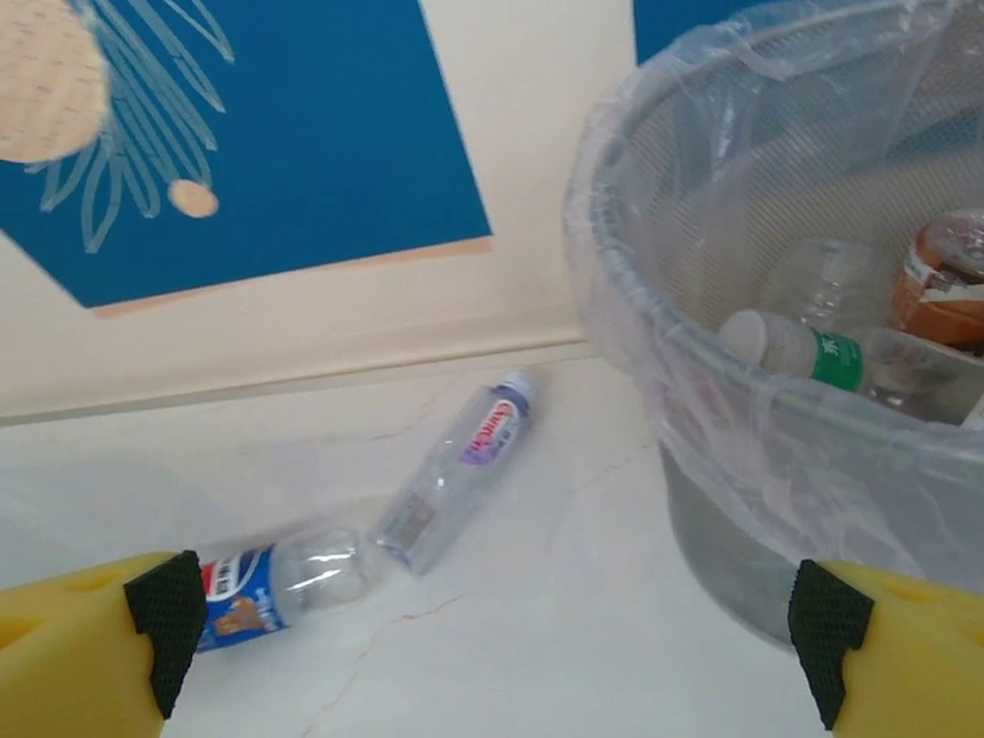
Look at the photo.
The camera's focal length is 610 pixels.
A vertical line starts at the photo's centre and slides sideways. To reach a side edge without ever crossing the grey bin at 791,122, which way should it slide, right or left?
left
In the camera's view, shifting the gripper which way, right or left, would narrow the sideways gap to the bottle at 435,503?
left
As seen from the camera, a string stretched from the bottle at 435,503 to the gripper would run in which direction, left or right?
right
